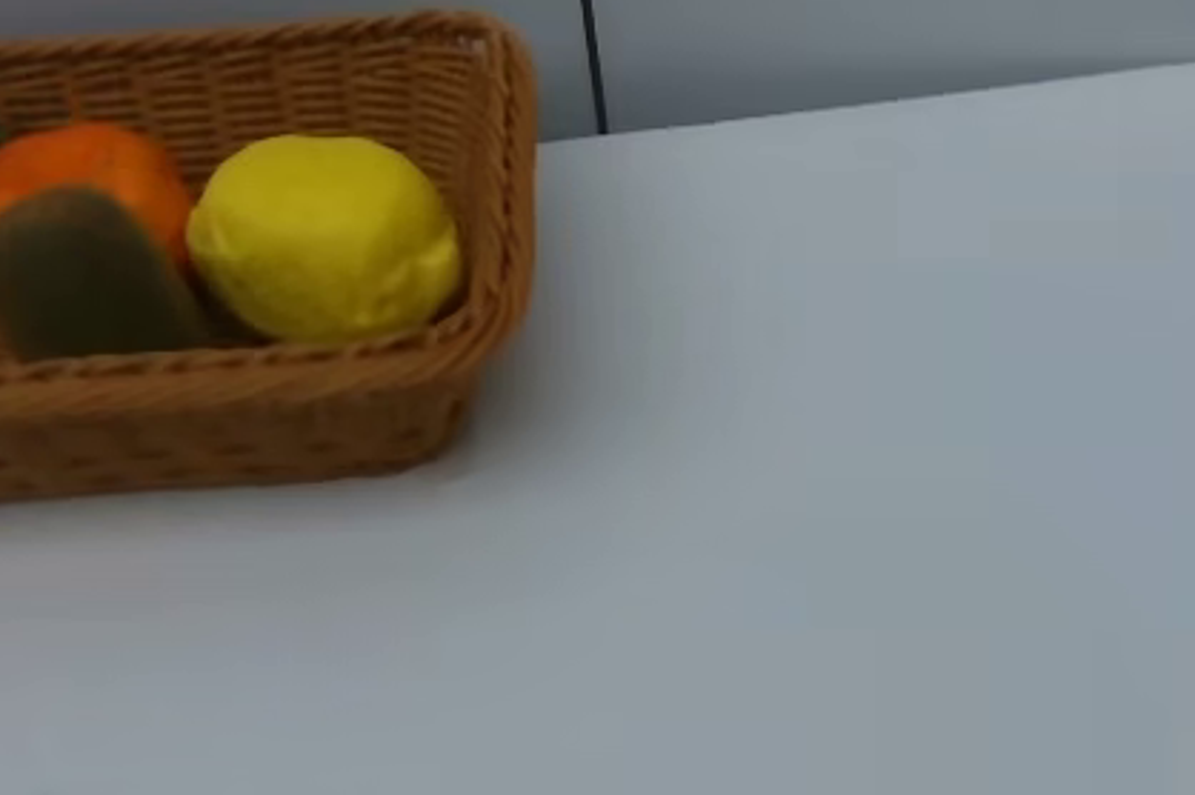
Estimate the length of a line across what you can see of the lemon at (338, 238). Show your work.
Actual size ≈ 7.8 cm
Opposite edges: (190, 238), (455, 238)
Size in pixels = 455 − 190 = 265 px
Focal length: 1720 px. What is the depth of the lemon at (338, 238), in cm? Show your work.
Depth = focal length × actual size ÷ size in pixels = 1720 × 7.8 ÷ 265 = 50.6 cm
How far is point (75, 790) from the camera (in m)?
0.469
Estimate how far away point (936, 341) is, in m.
0.588
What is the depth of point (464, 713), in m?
0.483
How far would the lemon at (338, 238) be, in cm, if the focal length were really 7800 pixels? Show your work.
Depth = focal length × actual size ÷ size in pixels = 7800 × 7.8 ÷ 265 = 229.6 cm
